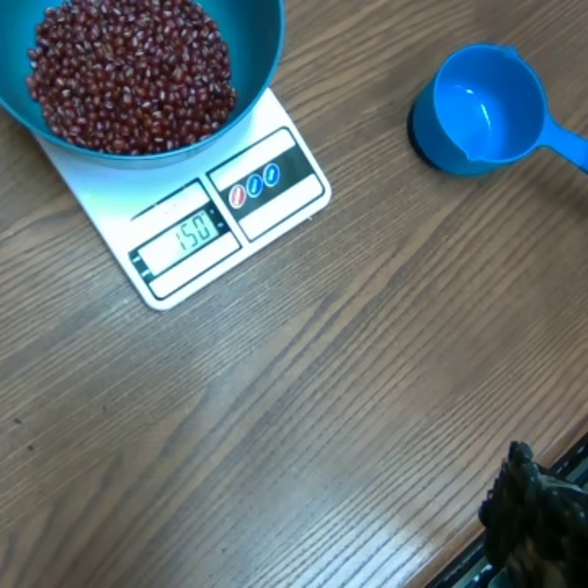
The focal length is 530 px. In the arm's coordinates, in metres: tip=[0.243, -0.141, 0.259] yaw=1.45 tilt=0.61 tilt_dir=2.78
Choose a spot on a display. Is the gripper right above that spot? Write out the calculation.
Display: pixel (178, 240)
Spot straight below the gripper: (180, 398)
Gap right in the image ≈ -0.005 m
Gap up in the image ≈ 0.104 m
Image right, in the arm's axes = (cos(yaw), sin(yaw)) = (cos(1.45), sin(1.45)) = (0.121, 0.993)
Image up, in the arm's axes = (-sin(yaw), cos(yaw)) = (-0.993, 0.121)
Move = gap right · image right + gap up · image up = -0.005 · (0.121, 0.993) + 0.104 · (-0.993, 0.121) = (-0.104, 0.008) m
Target = tip + move = (0.243, -0.141) + (-0.104, 0.008) = (0.139, -0.133) m
Length of the move = √((-0.104)² + 0.008²) = 0.104 m
Lined up (within 0.02 m)? 0.104 ≥ 0.02, so no
